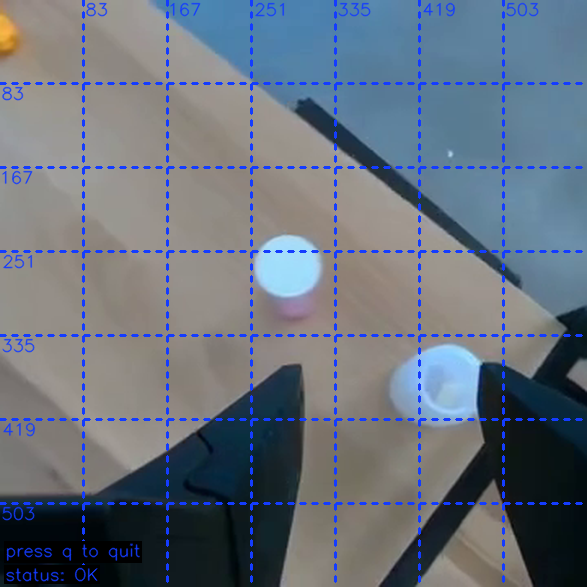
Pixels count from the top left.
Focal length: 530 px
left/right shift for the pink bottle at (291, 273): Left by 1.4 inches
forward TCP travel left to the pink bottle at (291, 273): 4.2 inches
